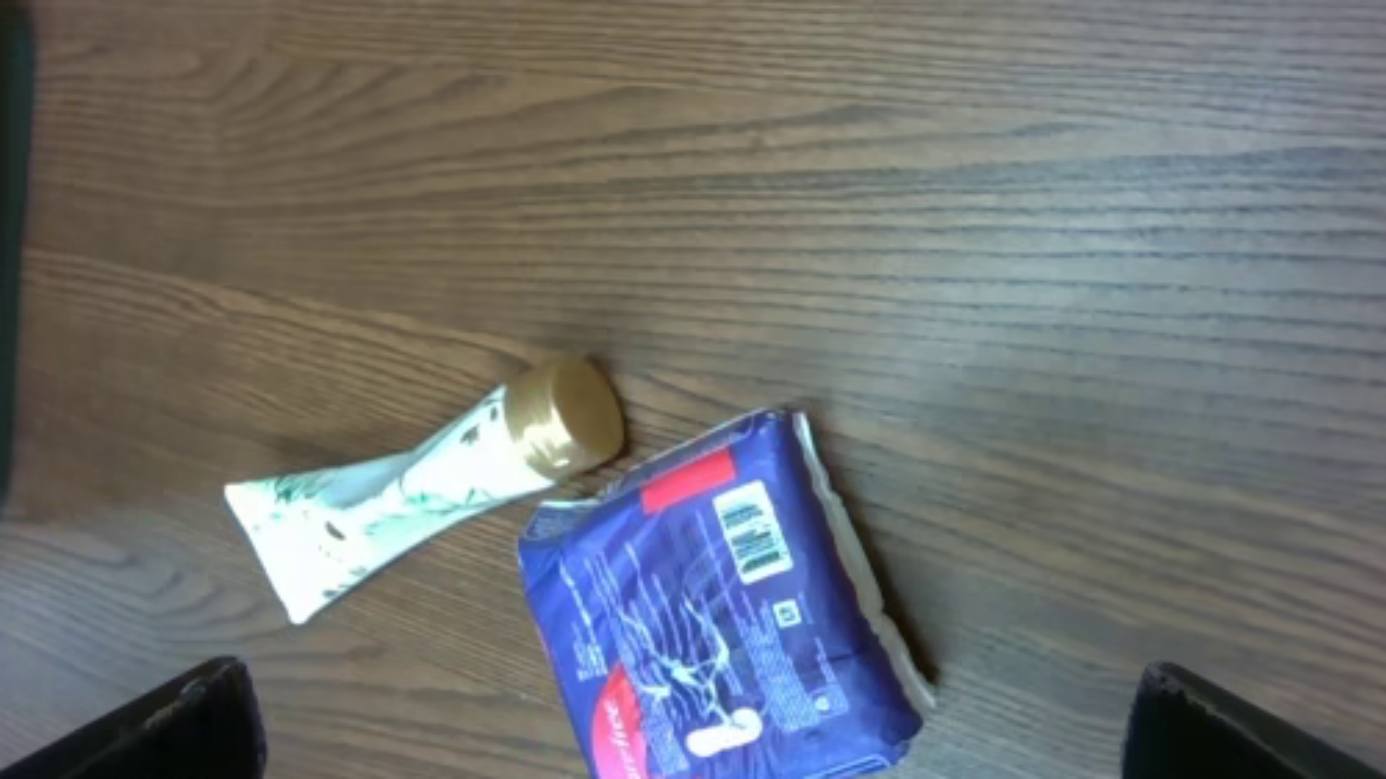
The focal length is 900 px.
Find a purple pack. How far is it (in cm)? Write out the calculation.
Location: (735, 675)
Edge pixels: (565, 703), (866, 568)
Size in pixels = sqrt((866 - 565)^2 + (703 - 568)^2) = 330 px
Physical size: about 12.6 cm
Depth = focal length * physical size / size in pixels = 900 * 12.6 / 330 = 34.4 cm
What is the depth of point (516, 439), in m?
0.355
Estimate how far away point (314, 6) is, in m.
0.456
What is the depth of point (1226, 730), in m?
0.078
